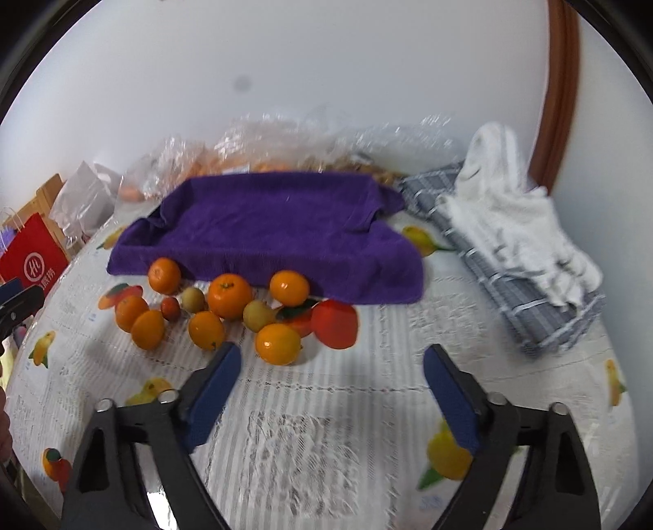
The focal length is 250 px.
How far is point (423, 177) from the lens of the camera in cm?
35.5

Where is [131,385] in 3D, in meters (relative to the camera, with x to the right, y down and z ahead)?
(-0.182, 0.099, 0.159)

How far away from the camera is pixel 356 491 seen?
11.8cm

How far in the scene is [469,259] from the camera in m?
0.250

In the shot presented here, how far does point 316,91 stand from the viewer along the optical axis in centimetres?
37.8

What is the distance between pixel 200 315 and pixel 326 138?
0.348m

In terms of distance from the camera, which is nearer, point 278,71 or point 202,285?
point 202,285

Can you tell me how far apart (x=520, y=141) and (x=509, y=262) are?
404 mm

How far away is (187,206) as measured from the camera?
36.2 centimetres

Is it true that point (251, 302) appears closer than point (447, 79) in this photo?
Yes

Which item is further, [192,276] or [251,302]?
[192,276]

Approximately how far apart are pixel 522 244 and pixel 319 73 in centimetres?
43.3

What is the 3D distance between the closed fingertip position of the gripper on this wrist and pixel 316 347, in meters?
0.077

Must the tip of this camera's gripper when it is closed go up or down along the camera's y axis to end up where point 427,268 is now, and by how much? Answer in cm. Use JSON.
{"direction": "up", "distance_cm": 4.7}

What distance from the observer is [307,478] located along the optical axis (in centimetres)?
12.5

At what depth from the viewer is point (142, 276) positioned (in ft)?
0.847

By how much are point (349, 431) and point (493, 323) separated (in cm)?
17.2

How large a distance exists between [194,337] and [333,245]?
177mm

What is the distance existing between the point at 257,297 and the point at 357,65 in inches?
17.04

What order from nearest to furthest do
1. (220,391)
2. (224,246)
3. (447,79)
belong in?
(220,391) → (224,246) → (447,79)

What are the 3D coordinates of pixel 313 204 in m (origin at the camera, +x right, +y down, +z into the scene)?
(-0.025, -0.108, 0.359)

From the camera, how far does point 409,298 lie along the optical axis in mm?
231

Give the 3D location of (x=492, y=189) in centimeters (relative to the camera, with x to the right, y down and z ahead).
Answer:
(19.6, -10.6, 24.7)

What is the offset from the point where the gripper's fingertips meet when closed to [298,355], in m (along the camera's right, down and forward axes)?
(-0.028, 0.027, 0.067)

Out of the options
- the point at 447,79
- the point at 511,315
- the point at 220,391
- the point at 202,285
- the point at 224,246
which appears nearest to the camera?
the point at 220,391

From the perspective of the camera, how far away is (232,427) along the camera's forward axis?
149mm

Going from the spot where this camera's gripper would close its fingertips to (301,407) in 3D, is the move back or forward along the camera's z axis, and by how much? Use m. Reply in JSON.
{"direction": "forward", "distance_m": 0.036}
